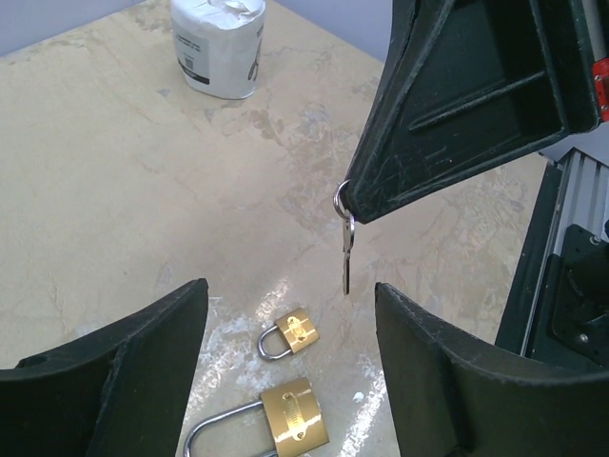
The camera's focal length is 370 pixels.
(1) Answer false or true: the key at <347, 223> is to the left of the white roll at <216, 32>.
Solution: false
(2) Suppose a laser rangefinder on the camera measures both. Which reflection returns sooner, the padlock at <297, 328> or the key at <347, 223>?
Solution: the key
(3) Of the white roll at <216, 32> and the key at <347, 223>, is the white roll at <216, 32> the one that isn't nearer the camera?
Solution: yes
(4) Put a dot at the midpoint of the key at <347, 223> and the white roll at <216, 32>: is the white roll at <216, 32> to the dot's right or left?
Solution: left
